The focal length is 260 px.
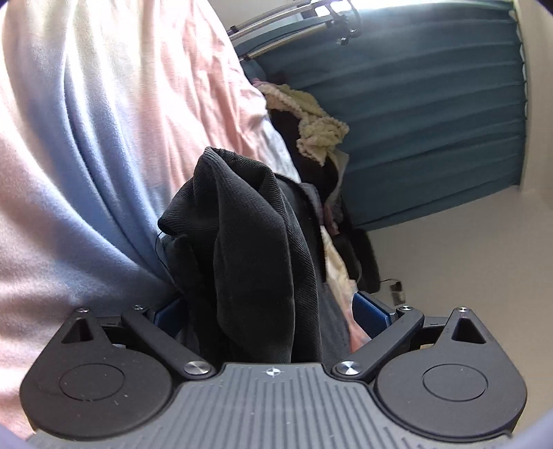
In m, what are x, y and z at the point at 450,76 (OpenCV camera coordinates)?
(1.083, -0.952, 1.089)

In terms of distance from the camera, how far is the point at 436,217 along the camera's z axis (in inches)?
74.47

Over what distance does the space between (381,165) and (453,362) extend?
181.9 cm

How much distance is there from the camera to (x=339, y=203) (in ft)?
5.685

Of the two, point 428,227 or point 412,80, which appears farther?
point 428,227

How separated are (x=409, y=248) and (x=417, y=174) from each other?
58.2 centimetres

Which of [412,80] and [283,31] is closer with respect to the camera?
[283,31]

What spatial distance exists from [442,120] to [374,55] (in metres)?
0.646

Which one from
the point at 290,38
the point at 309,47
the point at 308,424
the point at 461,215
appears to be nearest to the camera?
the point at 308,424

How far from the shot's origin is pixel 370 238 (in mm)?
2107

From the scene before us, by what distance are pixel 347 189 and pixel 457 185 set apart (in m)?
0.956

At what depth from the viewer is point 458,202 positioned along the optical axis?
181.8 cm

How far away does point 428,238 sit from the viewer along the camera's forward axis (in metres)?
1.817

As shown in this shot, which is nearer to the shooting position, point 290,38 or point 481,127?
point 290,38

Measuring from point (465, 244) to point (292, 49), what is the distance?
1.808 meters

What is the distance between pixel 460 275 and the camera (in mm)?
1478

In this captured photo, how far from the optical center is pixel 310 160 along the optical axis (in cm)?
116.6

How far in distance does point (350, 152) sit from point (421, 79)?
2.291 feet

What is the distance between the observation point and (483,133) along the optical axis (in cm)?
131.5

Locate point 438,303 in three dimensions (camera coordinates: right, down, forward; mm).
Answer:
(1112, 481, 1450)

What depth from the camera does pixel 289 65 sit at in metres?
1.219

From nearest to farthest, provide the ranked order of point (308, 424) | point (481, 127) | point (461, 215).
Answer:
point (308, 424) → point (481, 127) → point (461, 215)

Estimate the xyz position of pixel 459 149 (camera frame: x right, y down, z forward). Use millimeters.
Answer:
(1348, -599, 1457)
